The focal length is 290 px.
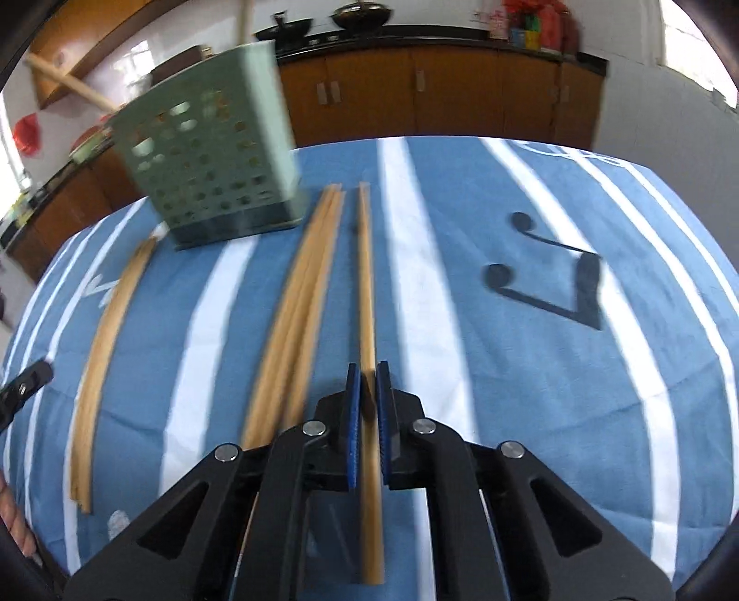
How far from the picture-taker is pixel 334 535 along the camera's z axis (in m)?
0.086

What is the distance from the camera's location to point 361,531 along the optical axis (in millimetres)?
87

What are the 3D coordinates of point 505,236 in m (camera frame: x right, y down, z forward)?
(0.096, -0.045, 0.182)

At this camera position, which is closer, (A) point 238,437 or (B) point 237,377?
(A) point 238,437

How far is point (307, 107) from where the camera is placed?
1.053 metres

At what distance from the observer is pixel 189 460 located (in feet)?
0.352

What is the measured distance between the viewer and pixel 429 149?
0.282m

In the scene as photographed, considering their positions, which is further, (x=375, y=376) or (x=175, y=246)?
(x=175, y=246)

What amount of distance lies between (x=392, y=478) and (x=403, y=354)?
0.248 ft

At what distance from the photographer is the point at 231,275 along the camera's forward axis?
0.186 meters

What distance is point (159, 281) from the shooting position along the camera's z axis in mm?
195

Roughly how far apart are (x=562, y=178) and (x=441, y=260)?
20.7 cm

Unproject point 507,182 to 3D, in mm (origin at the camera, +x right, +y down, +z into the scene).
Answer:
(130, -110, 230)

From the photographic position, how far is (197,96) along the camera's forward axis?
117mm

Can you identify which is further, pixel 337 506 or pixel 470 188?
pixel 470 188

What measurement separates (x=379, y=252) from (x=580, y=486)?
17.7 centimetres

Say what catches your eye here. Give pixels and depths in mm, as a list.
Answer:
- single chopstick (366, 287): 161 mm

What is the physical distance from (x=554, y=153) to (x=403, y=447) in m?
0.392
